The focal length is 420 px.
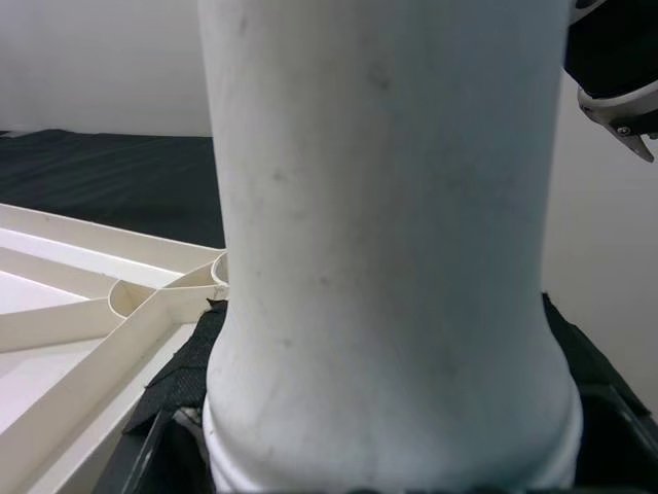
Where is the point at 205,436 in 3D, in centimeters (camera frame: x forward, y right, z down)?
(6.5, -2.0, 2.9)

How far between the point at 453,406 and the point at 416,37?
46 mm

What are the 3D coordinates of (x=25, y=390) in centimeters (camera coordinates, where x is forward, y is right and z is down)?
(25.7, -18.9, 8.8)

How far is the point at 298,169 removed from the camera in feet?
0.171

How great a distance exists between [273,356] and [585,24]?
20.1cm

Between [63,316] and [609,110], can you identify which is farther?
[63,316]

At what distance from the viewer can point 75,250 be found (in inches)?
12.62

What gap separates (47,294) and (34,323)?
0.050 meters

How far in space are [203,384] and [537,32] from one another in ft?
0.224

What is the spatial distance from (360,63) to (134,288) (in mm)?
272

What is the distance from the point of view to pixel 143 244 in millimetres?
304

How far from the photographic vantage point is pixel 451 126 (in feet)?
0.157

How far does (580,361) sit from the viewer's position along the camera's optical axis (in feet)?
0.233

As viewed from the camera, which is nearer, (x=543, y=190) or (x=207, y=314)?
(x=543, y=190)

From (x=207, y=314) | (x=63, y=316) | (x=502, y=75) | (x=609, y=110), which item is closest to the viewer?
(x=502, y=75)

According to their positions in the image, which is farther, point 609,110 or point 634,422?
point 609,110

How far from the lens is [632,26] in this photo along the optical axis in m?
0.182

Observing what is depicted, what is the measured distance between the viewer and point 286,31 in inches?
1.87

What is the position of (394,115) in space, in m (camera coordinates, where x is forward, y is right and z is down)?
(0.047, 0.007, -0.015)

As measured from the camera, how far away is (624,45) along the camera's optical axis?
0.181 meters

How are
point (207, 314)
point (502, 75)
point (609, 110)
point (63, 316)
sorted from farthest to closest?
point (63, 316)
point (609, 110)
point (207, 314)
point (502, 75)

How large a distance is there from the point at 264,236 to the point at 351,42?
0.087ft

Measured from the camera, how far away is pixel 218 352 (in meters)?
0.069
